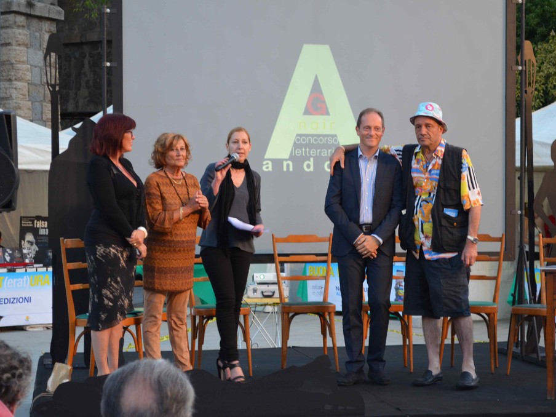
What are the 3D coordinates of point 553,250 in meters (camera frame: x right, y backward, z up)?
(3.04, -9.25, -0.46)

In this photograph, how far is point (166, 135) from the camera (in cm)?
496

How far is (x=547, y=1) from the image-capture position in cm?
1770

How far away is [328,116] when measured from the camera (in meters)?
6.56

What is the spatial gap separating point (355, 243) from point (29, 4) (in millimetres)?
14000

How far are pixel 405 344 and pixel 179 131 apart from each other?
230cm

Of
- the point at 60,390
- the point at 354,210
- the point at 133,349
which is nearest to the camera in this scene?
the point at 60,390

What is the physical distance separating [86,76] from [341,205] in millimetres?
17053

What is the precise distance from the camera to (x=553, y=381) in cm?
468

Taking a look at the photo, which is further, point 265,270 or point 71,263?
point 265,270

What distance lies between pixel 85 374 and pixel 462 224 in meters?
2.71

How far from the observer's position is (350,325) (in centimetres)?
518

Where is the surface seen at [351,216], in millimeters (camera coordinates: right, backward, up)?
(458, -5232, -48)

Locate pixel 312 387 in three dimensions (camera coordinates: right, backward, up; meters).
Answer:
(0.19, -4.51, -0.96)

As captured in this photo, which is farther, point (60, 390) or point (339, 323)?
point (339, 323)

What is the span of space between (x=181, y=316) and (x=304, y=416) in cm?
113

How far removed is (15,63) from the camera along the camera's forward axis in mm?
16844

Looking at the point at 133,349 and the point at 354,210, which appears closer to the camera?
the point at 354,210

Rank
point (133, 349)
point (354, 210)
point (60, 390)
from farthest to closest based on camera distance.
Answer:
point (133, 349) > point (354, 210) > point (60, 390)

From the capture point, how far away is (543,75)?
53.7 ft

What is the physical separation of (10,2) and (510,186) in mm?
13009

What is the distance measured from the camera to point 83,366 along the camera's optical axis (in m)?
6.03

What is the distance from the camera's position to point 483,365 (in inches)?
237
